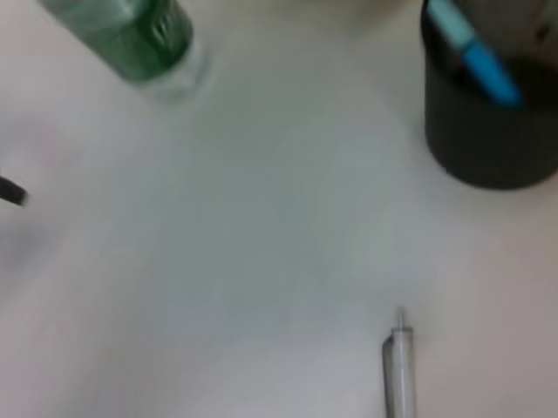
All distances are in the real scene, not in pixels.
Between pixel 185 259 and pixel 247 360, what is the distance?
0.072 m

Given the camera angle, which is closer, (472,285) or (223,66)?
(472,285)

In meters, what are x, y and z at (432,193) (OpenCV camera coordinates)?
(0.082, -0.009, 0.293)

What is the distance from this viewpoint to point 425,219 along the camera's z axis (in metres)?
0.290

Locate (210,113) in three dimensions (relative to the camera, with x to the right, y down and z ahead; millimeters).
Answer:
(-49, -63, 346)

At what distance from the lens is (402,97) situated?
31.5 cm

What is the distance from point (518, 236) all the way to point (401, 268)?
0.061 m

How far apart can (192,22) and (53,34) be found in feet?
0.375

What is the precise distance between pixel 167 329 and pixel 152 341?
12 millimetres

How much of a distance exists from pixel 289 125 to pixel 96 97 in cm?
14.5

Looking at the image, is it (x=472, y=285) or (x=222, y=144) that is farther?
(x=222, y=144)

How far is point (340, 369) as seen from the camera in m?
0.278

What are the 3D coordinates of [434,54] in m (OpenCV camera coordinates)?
(0.062, -0.065, 0.220)

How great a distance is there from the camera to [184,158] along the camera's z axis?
34.0cm

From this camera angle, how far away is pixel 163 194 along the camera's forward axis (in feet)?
1.104

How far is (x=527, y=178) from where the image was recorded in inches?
10.44

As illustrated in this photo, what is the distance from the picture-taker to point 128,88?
36.8 cm

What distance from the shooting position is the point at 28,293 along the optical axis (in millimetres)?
340

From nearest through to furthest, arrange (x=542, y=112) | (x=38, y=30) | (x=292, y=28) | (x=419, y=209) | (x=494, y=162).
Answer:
(x=542, y=112)
(x=494, y=162)
(x=419, y=209)
(x=292, y=28)
(x=38, y=30)

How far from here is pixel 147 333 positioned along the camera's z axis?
1.022 ft

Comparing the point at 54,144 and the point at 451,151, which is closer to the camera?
the point at 451,151

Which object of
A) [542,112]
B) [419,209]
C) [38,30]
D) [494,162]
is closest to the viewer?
[542,112]

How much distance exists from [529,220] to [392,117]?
3.74 inches
